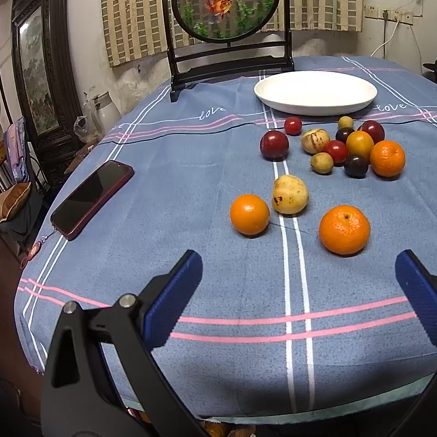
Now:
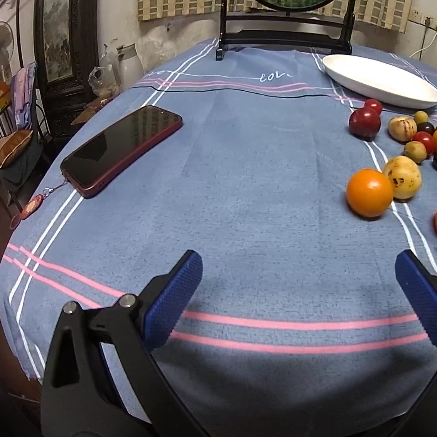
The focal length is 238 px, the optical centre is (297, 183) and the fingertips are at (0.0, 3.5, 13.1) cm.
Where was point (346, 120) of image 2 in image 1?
[259, 145]
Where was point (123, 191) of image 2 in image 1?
[91, 233]
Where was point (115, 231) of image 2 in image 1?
[85, 261]
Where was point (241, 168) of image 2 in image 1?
[165, 206]
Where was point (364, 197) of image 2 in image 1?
[239, 220]
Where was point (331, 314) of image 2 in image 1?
[196, 311]
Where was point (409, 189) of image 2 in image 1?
[291, 205]
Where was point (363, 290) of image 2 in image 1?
[225, 296]
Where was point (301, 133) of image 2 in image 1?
[217, 167]
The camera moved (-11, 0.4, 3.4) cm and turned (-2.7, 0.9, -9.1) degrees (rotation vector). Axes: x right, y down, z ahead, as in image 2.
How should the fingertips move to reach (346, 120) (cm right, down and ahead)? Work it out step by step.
Same point in image 1: (259, 145)
Lens distortion: small
Without the rotation = (259, 145) rotated by (2.7, -0.9, 9.1) degrees = (262, 127)
Disparity in x = 262 − 346 = -84 px
Pixels from centre = 262 − 297 = -35 px
Depth = (focal length × move right − pixels from centre × move ahead) / disparity = (238 × (-11) − (-35) × 3.4) / (-84) = (-2618 − (-119)) / (-84) = -2499 / (-84) = 29.8 cm
Right of the camera ≈ 6.4 cm
Down from the camera ≈ -8.3 cm
From the fingertips = (right, down, depth) − fingertips = (6.4, -8.3, 29.8) − (0.0, 3.5, 13.1) = (6.4, -11.8, 16.7) cm
If I closed now, would that point be between the fingertips? no
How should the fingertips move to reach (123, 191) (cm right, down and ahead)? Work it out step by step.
Same point in image 1: (91, 233)
Lens distortion: too large to triangulate
Estimated depth ≈ 17.1 cm
Right of the camera ≈ -15.7 cm
Down from the camera ≈ 0.7 cm
From the fingertips = (right, down, depth) − fingertips = (-15.7, 0.7, 17.1) − (0.0, 3.5, 13.1) = (-15.7, -2.8, 4.0) cm
If I closed now, would that point be between the fingertips? no
